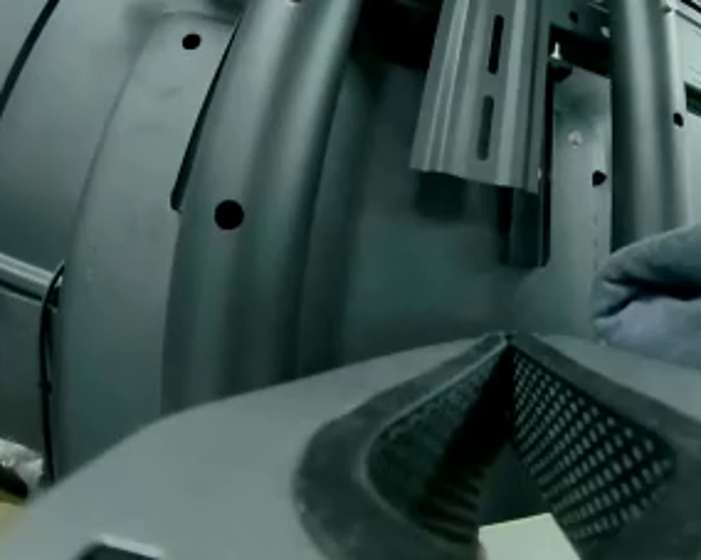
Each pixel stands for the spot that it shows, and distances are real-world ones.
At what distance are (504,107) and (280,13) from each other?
12.8 centimetres

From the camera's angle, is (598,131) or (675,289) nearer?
(675,289)

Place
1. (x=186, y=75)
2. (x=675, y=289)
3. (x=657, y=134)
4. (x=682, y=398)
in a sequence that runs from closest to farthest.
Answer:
(x=682, y=398), (x=675, y=289), (x=657, y=134), (x=186, y=75)

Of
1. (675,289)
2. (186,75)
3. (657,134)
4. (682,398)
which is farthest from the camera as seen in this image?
(186,75)

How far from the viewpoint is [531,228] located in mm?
229

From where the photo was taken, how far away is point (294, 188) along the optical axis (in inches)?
5.46

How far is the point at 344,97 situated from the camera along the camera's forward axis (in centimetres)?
22.8

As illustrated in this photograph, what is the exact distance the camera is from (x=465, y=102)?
179 millimetres

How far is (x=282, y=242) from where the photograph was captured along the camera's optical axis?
5.43 inches

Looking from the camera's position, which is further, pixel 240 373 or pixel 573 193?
pixel 573 193

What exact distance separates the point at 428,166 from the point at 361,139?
2.61 inches

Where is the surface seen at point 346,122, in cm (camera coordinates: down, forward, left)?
(-9.7, 22.8, 0.7)

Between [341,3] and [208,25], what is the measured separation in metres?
0.14

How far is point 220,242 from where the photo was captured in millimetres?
132

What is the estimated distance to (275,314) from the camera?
138mm

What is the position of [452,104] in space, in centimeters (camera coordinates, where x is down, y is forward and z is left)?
(-9.2, 17.9, -5.0)

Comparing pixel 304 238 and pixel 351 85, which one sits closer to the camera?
pixel 304 238

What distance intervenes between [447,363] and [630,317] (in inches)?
2.97

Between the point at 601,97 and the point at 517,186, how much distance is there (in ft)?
0.56

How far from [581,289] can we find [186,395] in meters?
0.24

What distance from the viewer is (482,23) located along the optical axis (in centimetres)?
17.6

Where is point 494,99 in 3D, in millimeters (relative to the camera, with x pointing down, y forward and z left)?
(-99, 180, -76)

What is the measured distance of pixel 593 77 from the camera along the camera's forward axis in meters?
0.24
